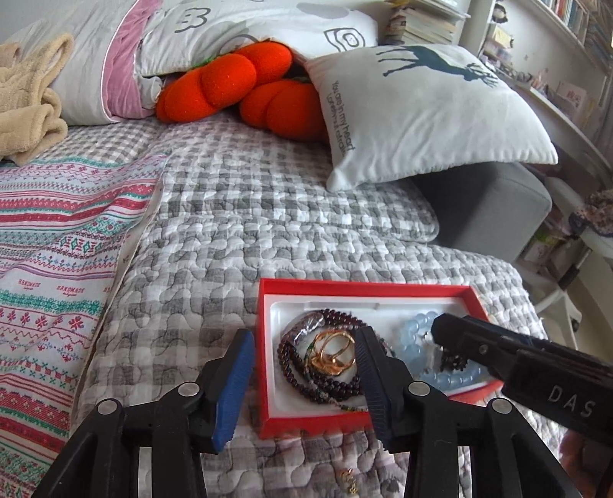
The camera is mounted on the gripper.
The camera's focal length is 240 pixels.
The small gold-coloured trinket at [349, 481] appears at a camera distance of 14.1 centimetres.
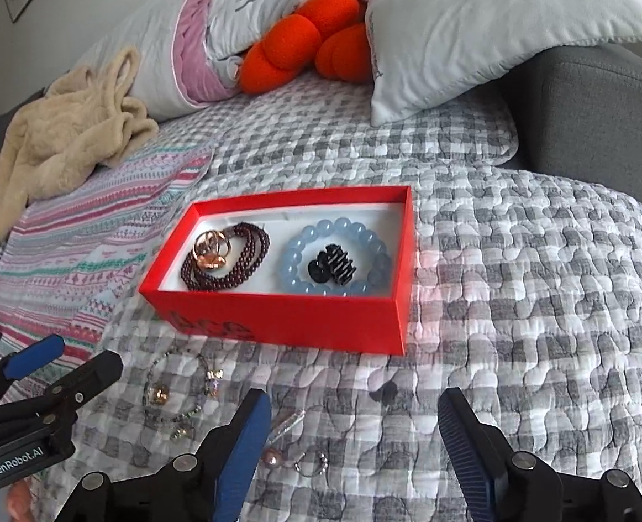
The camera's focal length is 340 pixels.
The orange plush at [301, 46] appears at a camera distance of 60.7 centimetres.
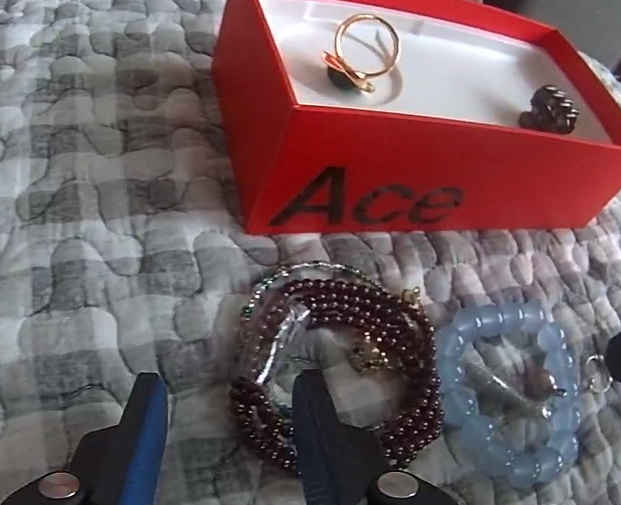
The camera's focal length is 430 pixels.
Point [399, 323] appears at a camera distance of 17.0 centimetres.
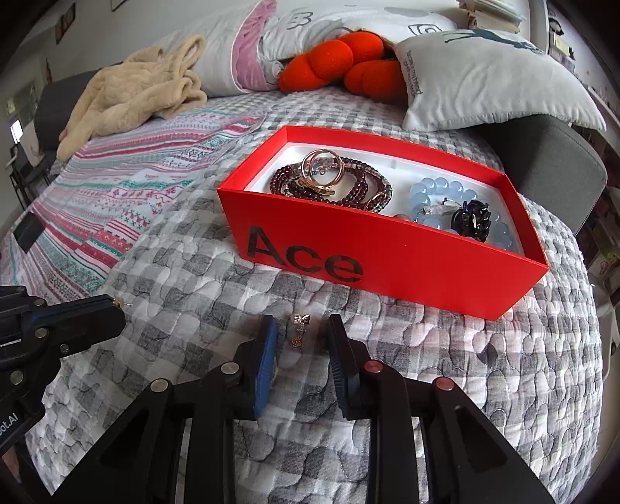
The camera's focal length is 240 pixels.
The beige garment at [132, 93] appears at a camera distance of 55.9 centimetres.
